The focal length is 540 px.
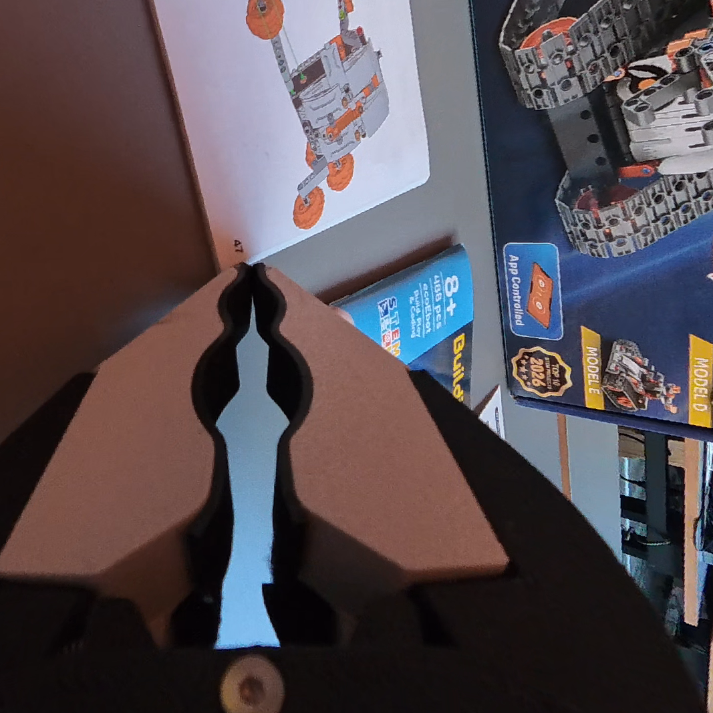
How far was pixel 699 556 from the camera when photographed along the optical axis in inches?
76.19

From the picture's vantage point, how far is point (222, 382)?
0.337ft

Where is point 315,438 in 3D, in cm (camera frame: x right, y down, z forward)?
(-0.7, 1.2, 8.4)

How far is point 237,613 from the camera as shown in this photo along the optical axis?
16.5cm

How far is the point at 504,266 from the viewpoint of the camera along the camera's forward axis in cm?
29.9

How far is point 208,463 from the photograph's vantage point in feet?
0.252

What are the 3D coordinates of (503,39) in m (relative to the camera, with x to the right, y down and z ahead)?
(0.063, -0.143, 0.247)

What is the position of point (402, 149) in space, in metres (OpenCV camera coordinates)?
(0.016, -0.082, 0.212)

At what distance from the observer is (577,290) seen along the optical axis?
0.285m

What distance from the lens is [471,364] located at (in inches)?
11.54

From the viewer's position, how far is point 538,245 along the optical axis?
0.933 ft

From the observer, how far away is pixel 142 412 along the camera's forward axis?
0.272 ft
